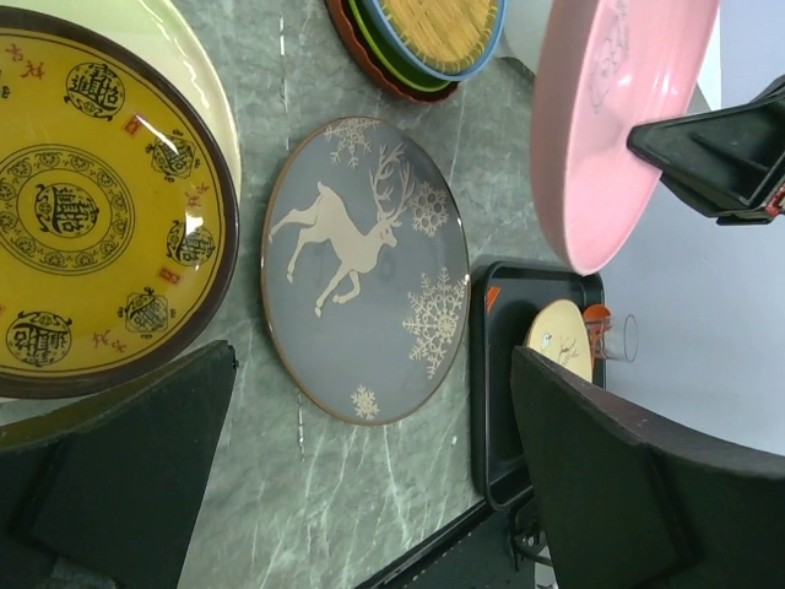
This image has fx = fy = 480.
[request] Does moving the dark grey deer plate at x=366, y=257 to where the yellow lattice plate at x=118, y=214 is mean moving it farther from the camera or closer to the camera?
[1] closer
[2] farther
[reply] [1]
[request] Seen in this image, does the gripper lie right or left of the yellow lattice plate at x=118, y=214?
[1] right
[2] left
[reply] [1]
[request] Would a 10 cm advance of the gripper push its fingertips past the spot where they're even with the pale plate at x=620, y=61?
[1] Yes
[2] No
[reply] [2]
